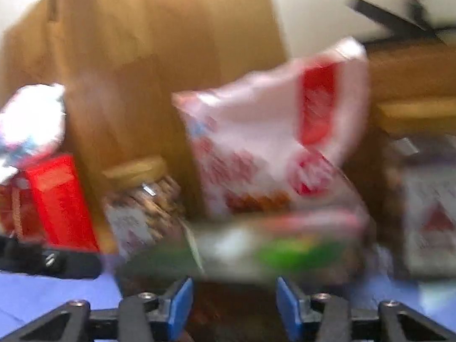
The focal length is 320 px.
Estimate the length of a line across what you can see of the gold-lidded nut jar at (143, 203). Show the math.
True size ≈ 11.0 cm
Endpoints: (106, 217), (180, 190)
Size in pixels = √((180 - 106)² + (217 - 190)²) = 79 px
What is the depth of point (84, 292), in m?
0.40
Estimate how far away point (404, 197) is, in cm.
24.0
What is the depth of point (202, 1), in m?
0.34
